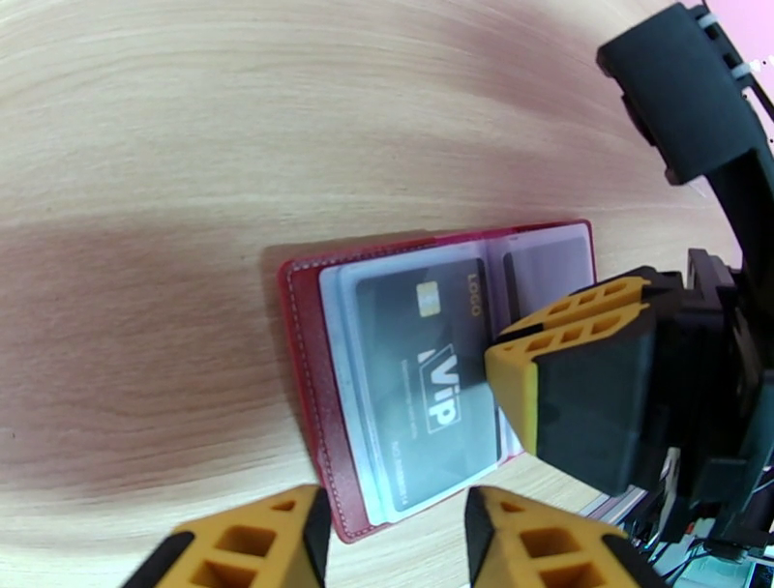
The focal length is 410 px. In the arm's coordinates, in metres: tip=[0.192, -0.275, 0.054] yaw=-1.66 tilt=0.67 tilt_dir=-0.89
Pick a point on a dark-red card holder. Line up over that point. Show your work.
Dark-red card holder: pixel (302, 387)
Going straight down, the gripper lands at: (335, 449)
Offset right in the picture ≈ -0.010 m
Offset up in the picture ≈ 0.021 m
Picture right, in the arm's axes = (cos(yaw), sin(yaw)) = (cos(-1.66), sin(-1.66)) = (-0.089, -0.996)
Picture up, in the arm's axes = (-sin(yaw), cos(yaw)) = (0.996, -0.089)
Move = offset right × picture right + offset up × picture up = -0.010 × (-0.089, -0.996) + 0.021 × (0.996, -0.089) = (0.022, 0.008) m
Target = tip + move = (0.192, -0.275) + (0.022, 0.008) = (0.214, -0.267) m
Distance to move = √(0.022² + 0.008²) = 0.023 m
Already lined up (within 0.02 m)? 0.023 ≥ 0.02, so no
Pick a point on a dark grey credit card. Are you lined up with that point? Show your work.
Dark grey credit card: pixel (426, 377)
Going straight down, the gripper lands at: (335, 449)
Offset right in the picture ≈ 0.033 m
Offset up in the picture ≈ 0.021 m
Picture right, in the arm's axes = (cos(yaw), sin(yaw)) = (cos(-1.66), sin(-1.66)) = (-0.089, -0.996)
Picture up, in the arm's axes = (-sin(yaw), cos(yaw)) = (0.996, -0.089)
Move = offset right × picture right + offset up × picture up = 0.033 × (-0.089, -0.996) + 0.021 × (0.996, -0.089) = (0.018, -0.035) m
Target = tip + move = (0.192, -0.275) + (0.018, -0.035) = (0.210, -0.310) m
Distance to move = √(0.018² + (-0.035)²) = 0.039 m
Lined up (within 0.02 m)? 0.039 ≥ 0.02, so no
